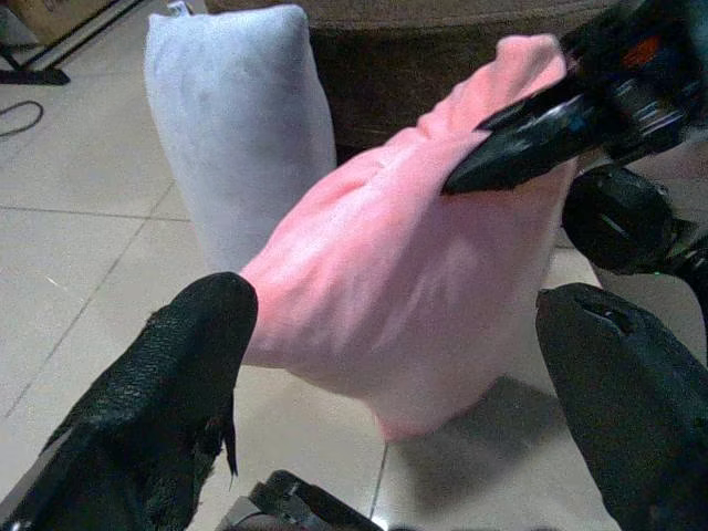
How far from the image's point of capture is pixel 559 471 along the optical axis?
1.633ft

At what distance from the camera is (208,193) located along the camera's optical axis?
494 millimetres

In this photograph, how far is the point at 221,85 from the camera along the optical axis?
0.408m

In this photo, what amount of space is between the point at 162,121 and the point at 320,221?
342mm

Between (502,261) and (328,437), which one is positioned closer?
(502,261)

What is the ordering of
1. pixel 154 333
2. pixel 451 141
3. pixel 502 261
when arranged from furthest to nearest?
pixel 502 261
pixel 451 141
pixel 154 333

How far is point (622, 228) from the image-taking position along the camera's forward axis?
0.329 metres

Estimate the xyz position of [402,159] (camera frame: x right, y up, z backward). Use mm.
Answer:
(21, 53, -228)

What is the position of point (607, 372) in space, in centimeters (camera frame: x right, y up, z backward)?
(4.2, -1.8, -7.7)

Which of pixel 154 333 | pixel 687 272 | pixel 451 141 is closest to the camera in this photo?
pixel 154 333

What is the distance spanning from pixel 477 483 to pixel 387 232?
407 mm

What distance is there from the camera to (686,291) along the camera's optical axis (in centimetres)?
34.4

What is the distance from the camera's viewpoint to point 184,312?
7.5cm

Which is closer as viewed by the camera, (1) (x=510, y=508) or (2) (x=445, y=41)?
(2) (x=445, y=41)

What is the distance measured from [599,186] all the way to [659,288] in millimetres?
105

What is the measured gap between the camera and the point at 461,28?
1.212ft

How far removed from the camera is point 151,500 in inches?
2.43

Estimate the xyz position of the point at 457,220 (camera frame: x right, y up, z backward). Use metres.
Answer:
(0.052, 0.024, -0.242)

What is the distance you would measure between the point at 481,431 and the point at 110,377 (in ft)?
1.791

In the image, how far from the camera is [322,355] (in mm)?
235

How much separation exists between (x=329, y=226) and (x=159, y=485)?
173 millimetres

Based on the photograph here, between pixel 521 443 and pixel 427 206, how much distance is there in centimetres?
41.3
